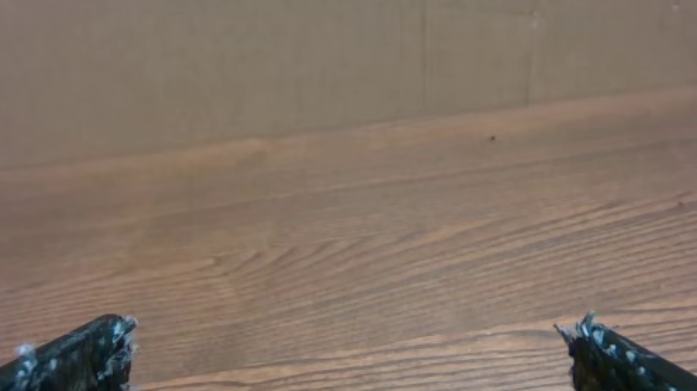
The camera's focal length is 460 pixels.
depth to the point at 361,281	36.2 cm
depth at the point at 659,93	62.3 cm
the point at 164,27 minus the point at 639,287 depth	22.4 cm
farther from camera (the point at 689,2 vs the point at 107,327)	the point at 689,2
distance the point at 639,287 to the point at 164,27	55.8 cm
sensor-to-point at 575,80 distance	62.9 cm
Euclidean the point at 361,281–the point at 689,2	59.6 cm
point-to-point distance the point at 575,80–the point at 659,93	12.0 cm
